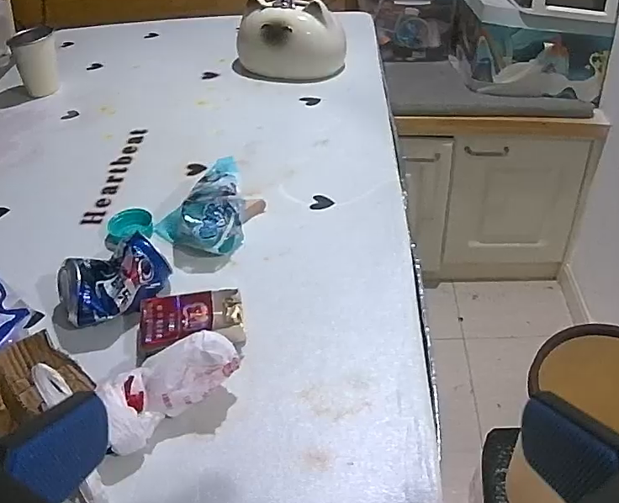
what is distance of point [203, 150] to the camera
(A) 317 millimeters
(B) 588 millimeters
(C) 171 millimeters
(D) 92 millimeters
(B) 588 millimeters
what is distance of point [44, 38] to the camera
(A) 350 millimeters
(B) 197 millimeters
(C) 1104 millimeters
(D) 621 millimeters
(D) 621 millimeters
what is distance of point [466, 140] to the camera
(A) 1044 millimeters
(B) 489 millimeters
(A) 1044 millimeters
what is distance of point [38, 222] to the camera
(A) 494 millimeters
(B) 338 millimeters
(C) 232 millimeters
(A) 494 millimeters
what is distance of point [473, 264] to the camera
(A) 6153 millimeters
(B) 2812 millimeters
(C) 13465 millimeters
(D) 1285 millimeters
(D) 1285 millimeters
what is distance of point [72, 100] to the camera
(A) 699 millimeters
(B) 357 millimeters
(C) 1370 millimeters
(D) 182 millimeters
(A) 699 millimeters
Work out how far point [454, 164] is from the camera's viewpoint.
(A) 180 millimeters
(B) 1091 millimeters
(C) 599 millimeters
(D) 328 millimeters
(B) 1091 millimeters
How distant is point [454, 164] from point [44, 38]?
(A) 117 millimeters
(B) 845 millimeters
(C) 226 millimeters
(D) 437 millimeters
(B) 845 millimeters
